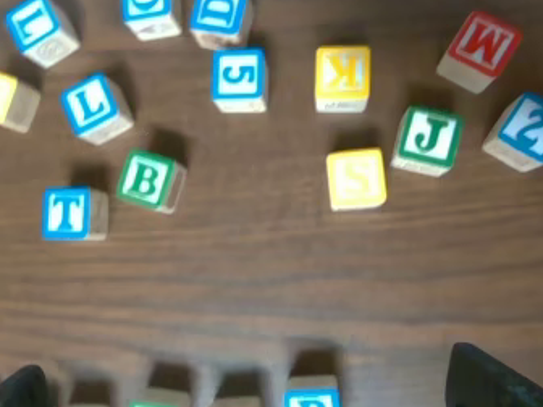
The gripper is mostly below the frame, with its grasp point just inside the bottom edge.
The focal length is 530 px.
[INFO] end effector to the green cube at 430,128 axial (centimeters): 21
[INFO] range to the yellow cube at 341,60 from gripper tips (centimeters): 24
[INFO] gap fingertips the yellow-topped end cube at 356,170 (centimeters): 22
[INFO] the green cube at 430,128 lateral side vs the fingertips: right
